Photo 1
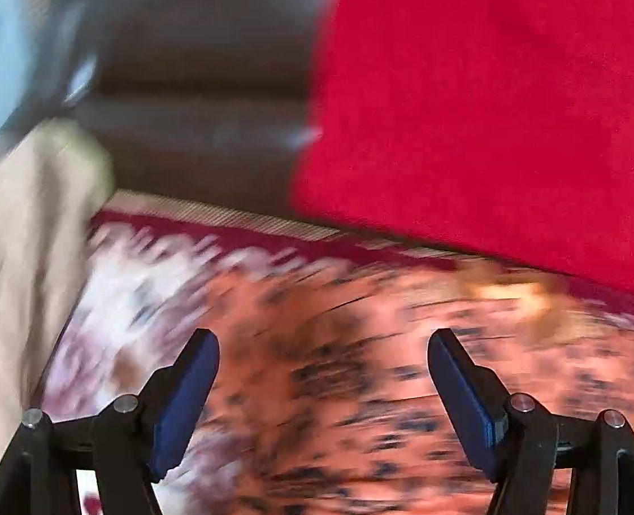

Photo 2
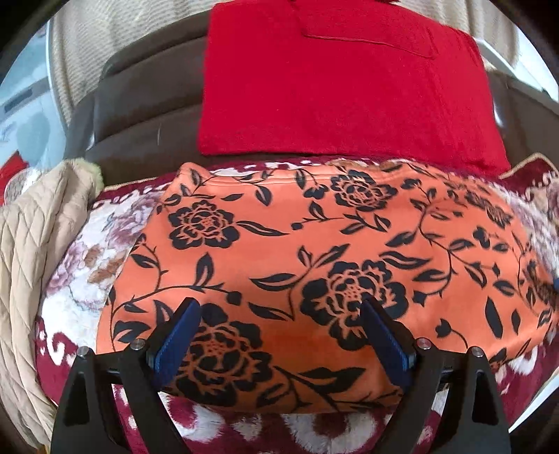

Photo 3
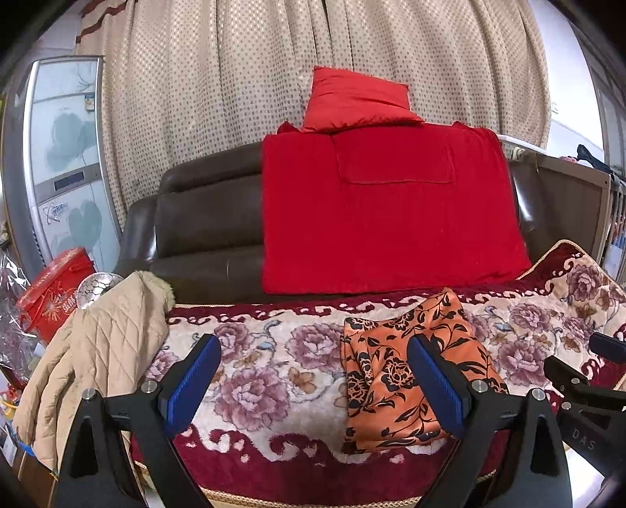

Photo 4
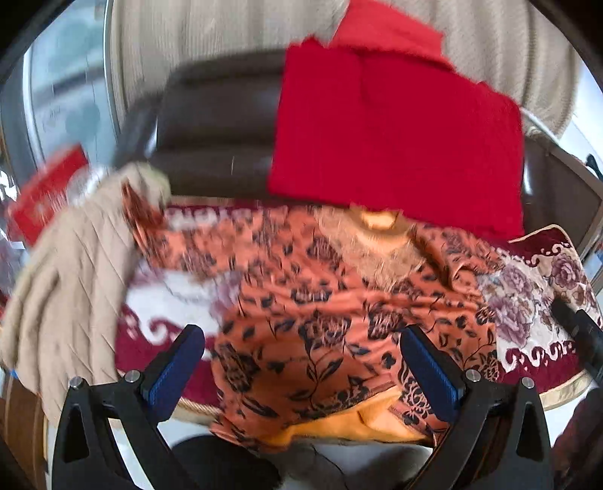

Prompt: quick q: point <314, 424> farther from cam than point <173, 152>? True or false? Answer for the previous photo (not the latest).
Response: False

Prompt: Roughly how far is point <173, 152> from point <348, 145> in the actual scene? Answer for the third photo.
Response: 780 millimetres

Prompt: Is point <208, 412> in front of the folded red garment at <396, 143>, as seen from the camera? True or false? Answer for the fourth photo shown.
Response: True

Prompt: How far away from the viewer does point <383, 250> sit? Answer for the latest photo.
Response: Its depth is about 444 millimetres.

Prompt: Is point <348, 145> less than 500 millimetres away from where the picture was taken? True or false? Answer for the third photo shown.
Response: False

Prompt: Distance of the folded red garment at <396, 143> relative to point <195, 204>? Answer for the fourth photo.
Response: Roughly 567 millimetres.

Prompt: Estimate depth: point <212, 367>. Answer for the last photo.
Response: Roughly 250 millimetres from the viewpoint.

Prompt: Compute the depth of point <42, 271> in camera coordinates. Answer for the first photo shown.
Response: Point <42, 271> sits about 298 millimetres away.

